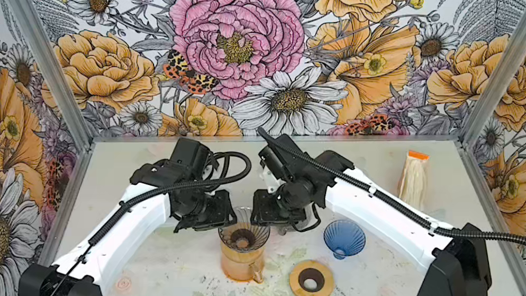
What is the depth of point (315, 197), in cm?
63.5
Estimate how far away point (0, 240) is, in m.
0.88
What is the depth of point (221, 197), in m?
0.77
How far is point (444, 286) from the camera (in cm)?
49.4
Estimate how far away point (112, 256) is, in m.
0.50
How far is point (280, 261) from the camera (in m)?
0.98
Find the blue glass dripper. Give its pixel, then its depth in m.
(345, 238), 0.968 m
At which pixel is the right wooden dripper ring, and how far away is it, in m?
(312, 281), 0.939 m
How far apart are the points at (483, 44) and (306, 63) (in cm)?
45.8
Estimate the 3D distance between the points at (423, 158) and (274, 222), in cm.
48.6
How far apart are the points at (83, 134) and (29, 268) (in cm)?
85.8
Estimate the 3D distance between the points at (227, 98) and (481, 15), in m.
0.68
